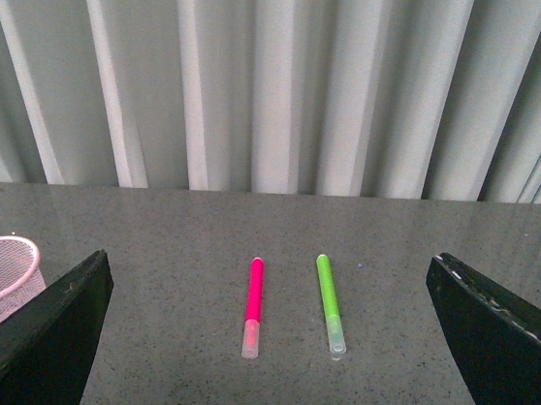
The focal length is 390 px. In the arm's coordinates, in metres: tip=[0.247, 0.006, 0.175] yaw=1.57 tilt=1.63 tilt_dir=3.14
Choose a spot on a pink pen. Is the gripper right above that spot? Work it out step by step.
Pink pen: pixel (255, 288)
Spot straight below the gripper: below the image
Error right in the image ~ 0.012 m
Error up in the image ~ 0.257 m
Image right, in the arm's axes = (cos(yaw), sin(yaw)) = (cos(1.57), sin(1.57)) = (0.001, 1.000)
Image up, in the arm's axes = (-sin(yaw), cos(yaw)) = (-1.000, 0.001)
Move = error right * image right + error up * image up = 0.012 * (0.001, 1.000) + 0.257 * (-1.000, 0.001) = (-0.257, 0.012) m
Target = tip + move = (0.247, 0.006) + (-0.257, 0.012) = (-0.010, 0.018) m
Distance to move = sqrt((-0.257)**2 + 0.012**2) = 0.257 m
Lined up (within 0.02 m)? 0.257 >= 0.02, so no
